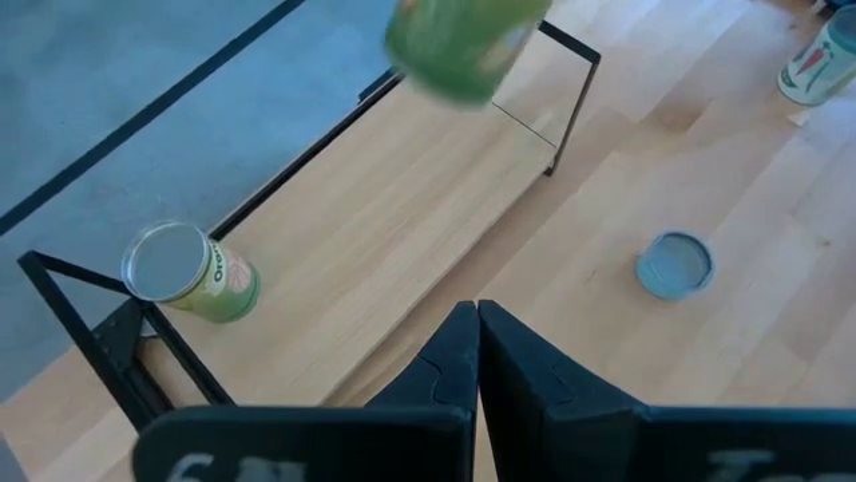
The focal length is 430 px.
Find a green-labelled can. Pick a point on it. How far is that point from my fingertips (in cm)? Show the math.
Where the fingertips would meet: at (471, 321), depth ≈ 11.0 cm
Green-labelled can: at (456, 39), depth ≈ 20.5 cm
Forward = object depth - fingertip depth = 20.5 - 11.0 = 9.5 cm
Right of the fingertips ≈ 0.2 cm
Down from the fingertips ≈ -11.7 cm
Distance = √(forward² + right² + down²) = √(9.5² + 0.2² + (-11.7)²) = 15.1 cm
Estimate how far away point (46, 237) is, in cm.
149.1
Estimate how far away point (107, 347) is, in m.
0.435
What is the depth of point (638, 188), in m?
0.497
